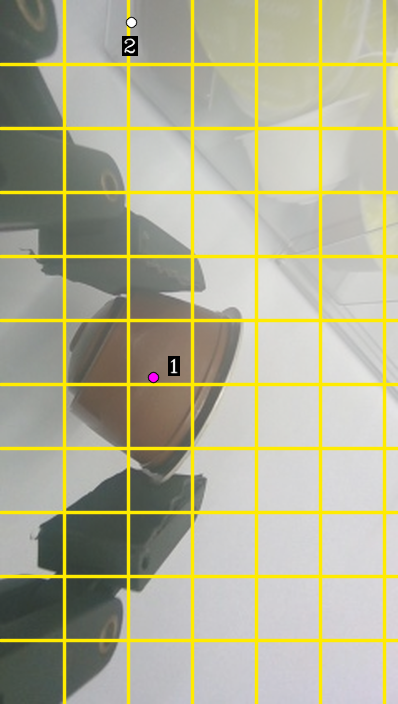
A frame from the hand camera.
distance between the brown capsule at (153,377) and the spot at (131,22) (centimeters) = 17
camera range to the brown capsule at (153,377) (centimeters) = 7
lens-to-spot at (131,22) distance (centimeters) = 15
